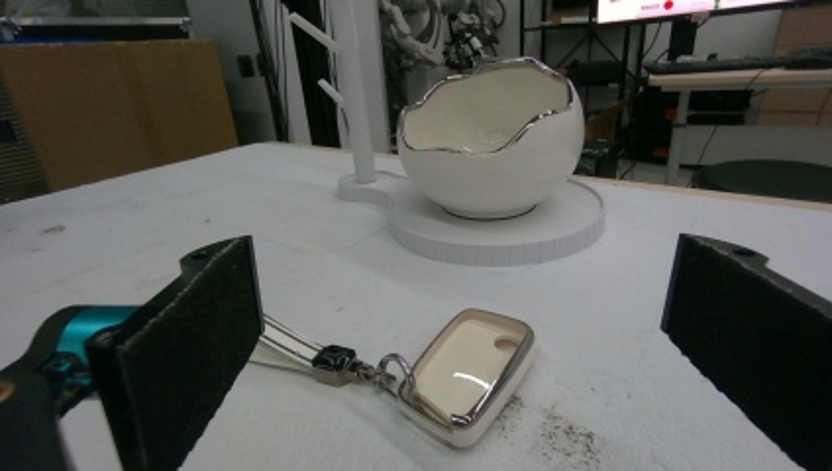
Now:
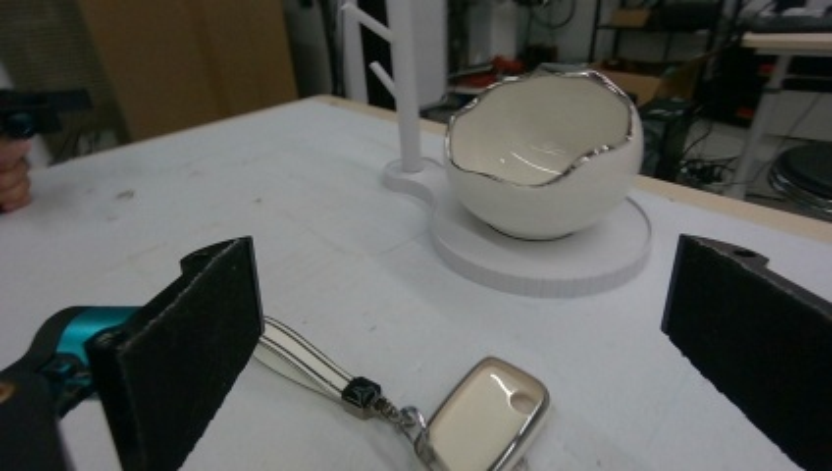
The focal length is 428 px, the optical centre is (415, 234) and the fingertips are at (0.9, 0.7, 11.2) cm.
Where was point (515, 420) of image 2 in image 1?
[501, 360]
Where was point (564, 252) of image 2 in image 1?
[525, 224]
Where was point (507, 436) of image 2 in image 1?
[495, 373]
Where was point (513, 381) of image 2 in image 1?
[493, 328]
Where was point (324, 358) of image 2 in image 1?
[291, 333]
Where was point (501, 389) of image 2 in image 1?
[483, 335]
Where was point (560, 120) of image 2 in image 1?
[503, 110]
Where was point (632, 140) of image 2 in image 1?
[574, 106]
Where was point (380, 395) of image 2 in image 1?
[354, 359]
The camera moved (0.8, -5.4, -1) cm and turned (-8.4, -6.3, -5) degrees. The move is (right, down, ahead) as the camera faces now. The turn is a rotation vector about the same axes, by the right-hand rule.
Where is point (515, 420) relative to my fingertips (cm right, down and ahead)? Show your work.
In image 1: (501, 360)
Lens distortion: small
Without the rotation = (501, 360) rotated by (8.4, 6.3, 5) degrees = (539, 306)
Parallax in y = 306 - 420 = -114 px
Pixels from centre = 306 - 234 = 72 px
Depth = (focal length * move down - pixels from centre * move ahead) / parallax = (428 * (-5.4) - 72 * (-1)) / (-114) = (-2311.2 - (-72)) / (-114) = -2239.2 / (-114) = 19.6 cm
Right of the camera = (x - centre x) * depth / focal length = (515 - 415) * 19.6 / 428 = 4.6 cm
Down from the camera = (y - centre y) * depth / focal length = (420 - 234) * 19.6 / 428 = 8.5 cm
Offset = (right, down, depth) - fingertips = (4.6, 8.5, 19.6) - (0.9, 0.7, 11.2) = (3.7, 7.8, 8.4) cm
Is that point where the fingertips would close? no
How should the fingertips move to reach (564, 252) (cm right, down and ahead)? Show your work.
In image 1: (525, 224)
Lens distortion: small
Without the rotation = (525, 224) rotated by (8.4, 6.3, 5) degrees = (582, 171)
Parallax in y = 171 - 252 = -81 px
Pixels from centre = 171 - 234 = -63 px
Depth = (focal length * move down - pixels from centre * move ahead) / parallax = (428 * (-5.4) - (-63) * (-1)) / (-81) = (-2311.2 - 63) / (-81) = -2374.2 / (-81) = 29.3 cm
Right of the camera = (x - centre x) * depth / focal length = (564 - 415) * 29.3 / 428 = 10.2 cm
Down from the camera = (y - centre y) * depth / focal length = (252 - 234) * 29.3 / 428 = 1.2 cm
Offset = (right, down, depth) - fingertips = (10.2, 1.2, 29.3) - (0.9, 0.7, 11.2) = (9.3, 0.5, 18.1) cm
Is that point where the fingertips would close? no
